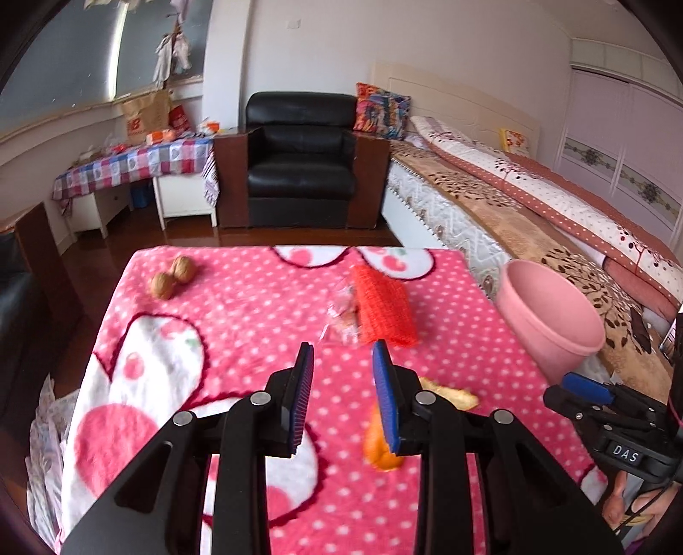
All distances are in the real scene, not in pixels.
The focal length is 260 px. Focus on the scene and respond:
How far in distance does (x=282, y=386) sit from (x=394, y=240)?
1429 millimetres

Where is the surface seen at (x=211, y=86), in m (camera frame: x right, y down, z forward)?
(-0.915, -1.363, 1.284)

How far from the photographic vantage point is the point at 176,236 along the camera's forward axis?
1294 mm

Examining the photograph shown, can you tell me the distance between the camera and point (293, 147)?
149.7 centimetres

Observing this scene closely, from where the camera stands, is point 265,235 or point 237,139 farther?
point 265,235

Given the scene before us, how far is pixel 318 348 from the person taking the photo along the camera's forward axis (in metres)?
0.253

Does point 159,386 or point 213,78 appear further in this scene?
point 213,78

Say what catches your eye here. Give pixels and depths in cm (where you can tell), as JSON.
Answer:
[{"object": "pink bin", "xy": [550, 316], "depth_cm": 39.7}, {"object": "checked cloth", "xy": [136, 164], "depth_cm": 100.8}, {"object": "leaf-patterned cover", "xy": [512, 213], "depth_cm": 67.3}, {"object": "clear wrapper", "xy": [341, 318]}, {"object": "black armchair", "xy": [301, 170], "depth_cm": 126.1}, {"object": "pink dotted blanket", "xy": [239, 324], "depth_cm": 26.1}]

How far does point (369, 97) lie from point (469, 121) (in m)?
0.897

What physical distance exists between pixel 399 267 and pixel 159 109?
1.866m

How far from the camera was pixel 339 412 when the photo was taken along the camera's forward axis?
0.202 metres

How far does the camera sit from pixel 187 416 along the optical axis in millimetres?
64

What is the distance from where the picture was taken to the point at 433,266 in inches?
15.04

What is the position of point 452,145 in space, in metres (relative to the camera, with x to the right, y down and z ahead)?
(0.570, -0.703, 1.145)

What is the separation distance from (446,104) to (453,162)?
939mm

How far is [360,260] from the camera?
14.48 inches

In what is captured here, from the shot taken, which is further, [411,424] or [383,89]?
[383,89]

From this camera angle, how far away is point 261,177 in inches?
47.55
